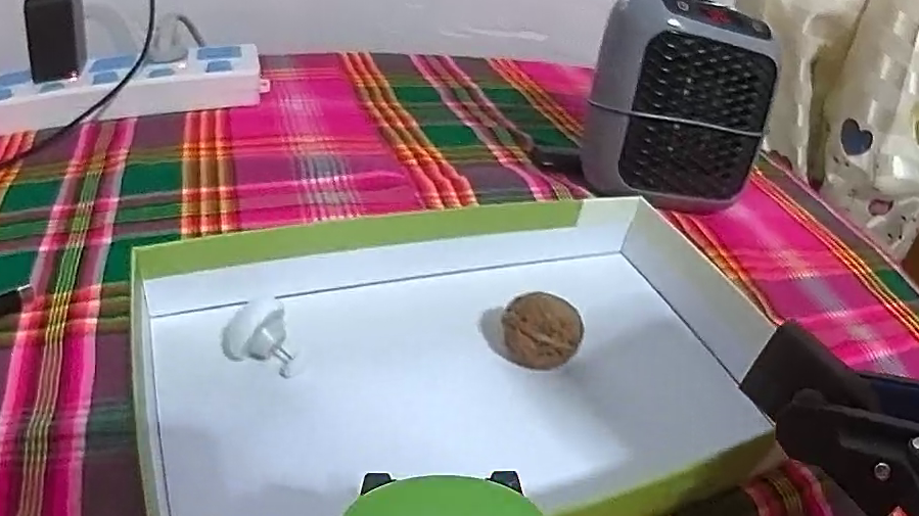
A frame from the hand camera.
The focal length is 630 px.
What's the distance from my viewpoint to the walnut near [543, 331], in mm?

234 millimeters

the walnut near [543, 331], width
[mm]

31 millimeters

Work out how far the white suction hook near [254, 335] is from the camera's viewpoint. [mm]

216 millimeters

